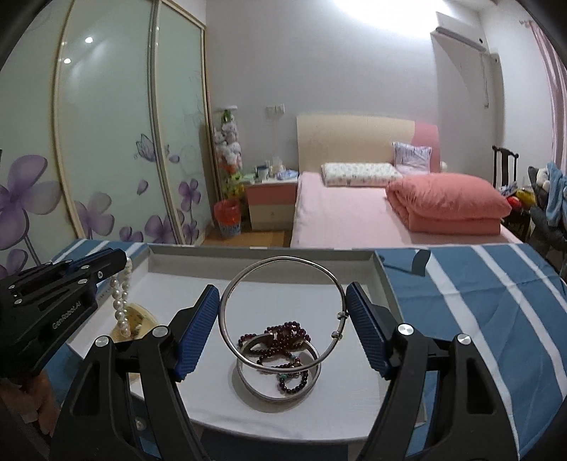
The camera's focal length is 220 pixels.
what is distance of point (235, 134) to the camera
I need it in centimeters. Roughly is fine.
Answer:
Its depth is about 185 cm.
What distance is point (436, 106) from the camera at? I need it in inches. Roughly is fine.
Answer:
62 in, roughly.
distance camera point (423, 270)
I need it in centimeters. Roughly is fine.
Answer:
26 cm.
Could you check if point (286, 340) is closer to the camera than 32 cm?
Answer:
yes
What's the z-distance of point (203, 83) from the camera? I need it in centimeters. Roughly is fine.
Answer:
Close to 172 cm.
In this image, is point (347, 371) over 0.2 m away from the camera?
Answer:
no
